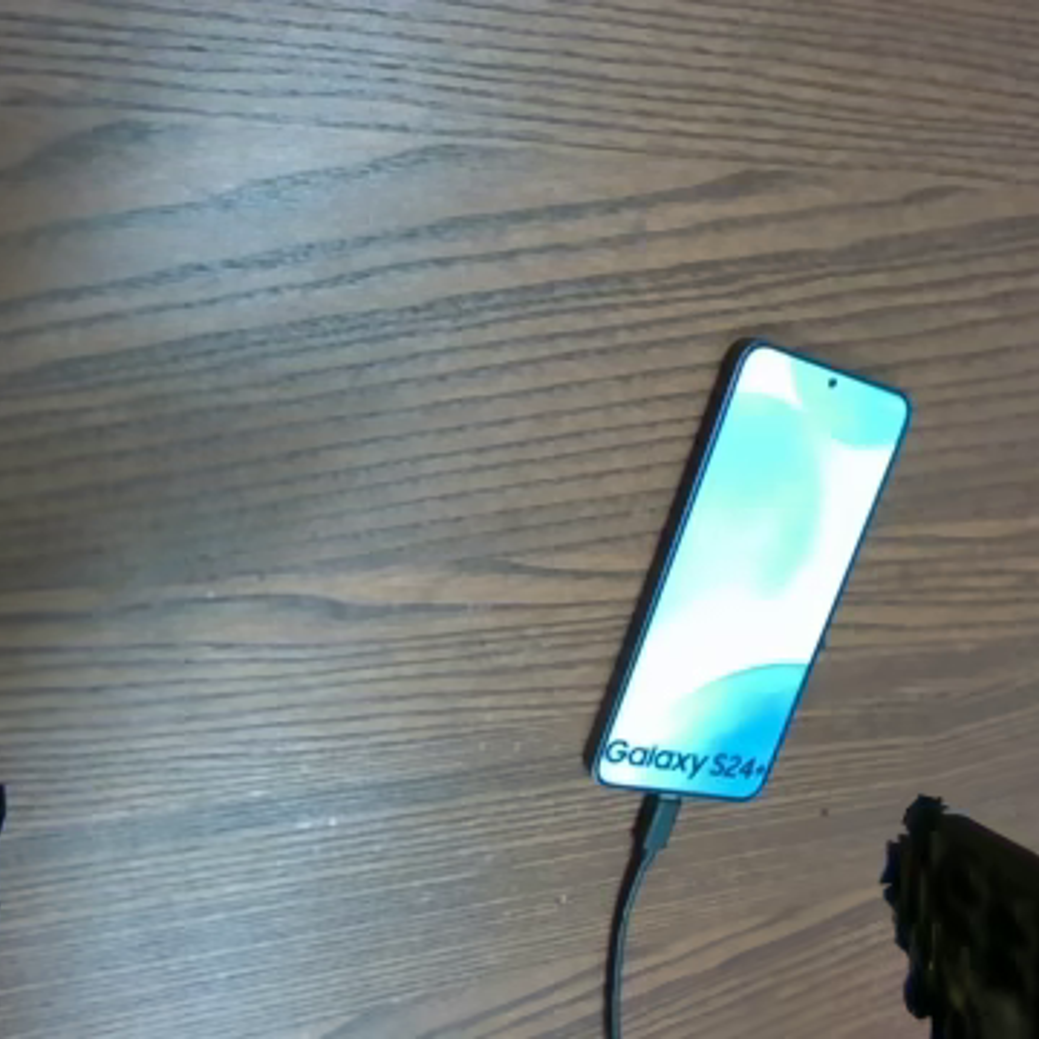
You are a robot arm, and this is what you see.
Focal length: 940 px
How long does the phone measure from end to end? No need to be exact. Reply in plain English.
Probably 6 inches.
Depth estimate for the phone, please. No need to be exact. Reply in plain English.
Around 12 inches.
